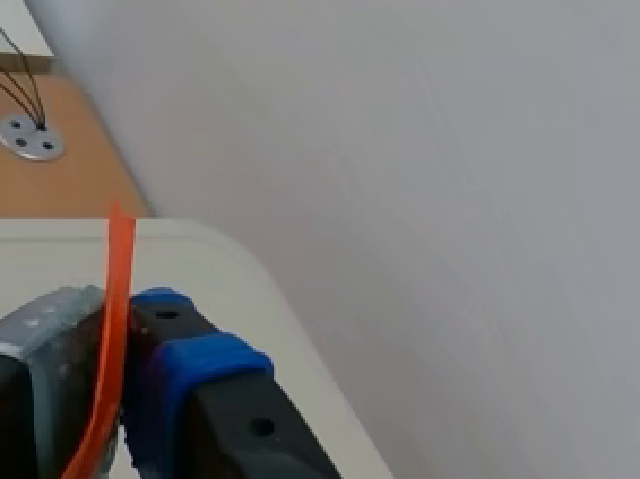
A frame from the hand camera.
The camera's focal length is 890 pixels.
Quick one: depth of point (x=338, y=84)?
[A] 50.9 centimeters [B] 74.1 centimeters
B
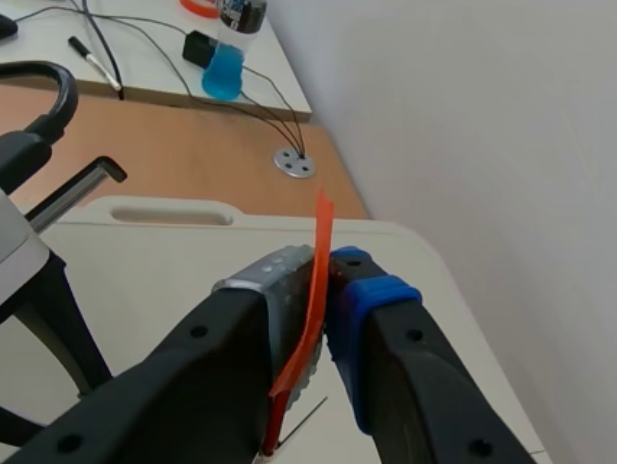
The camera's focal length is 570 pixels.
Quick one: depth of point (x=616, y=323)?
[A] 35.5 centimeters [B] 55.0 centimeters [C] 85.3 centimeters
B
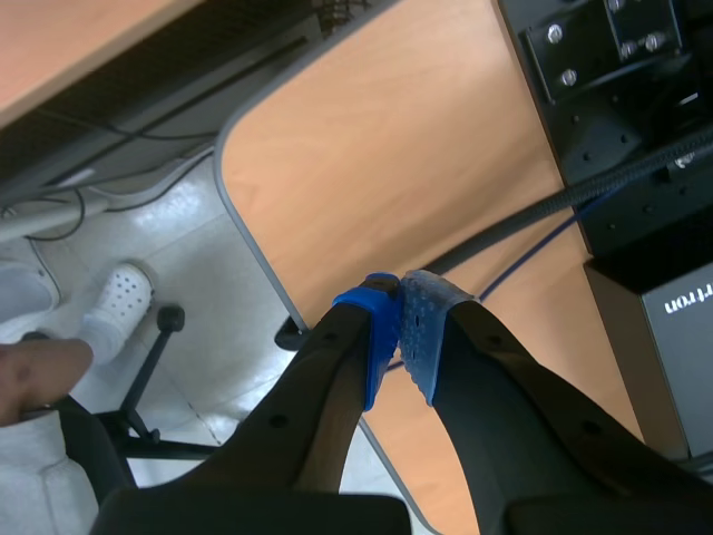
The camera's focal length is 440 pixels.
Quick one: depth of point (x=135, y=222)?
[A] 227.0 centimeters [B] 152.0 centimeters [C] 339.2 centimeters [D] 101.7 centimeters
D
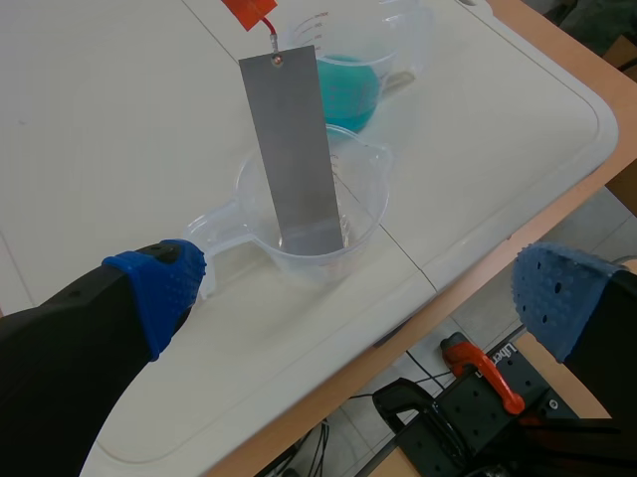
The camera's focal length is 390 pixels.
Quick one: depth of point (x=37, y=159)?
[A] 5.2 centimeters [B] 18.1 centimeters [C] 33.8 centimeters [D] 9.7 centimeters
C
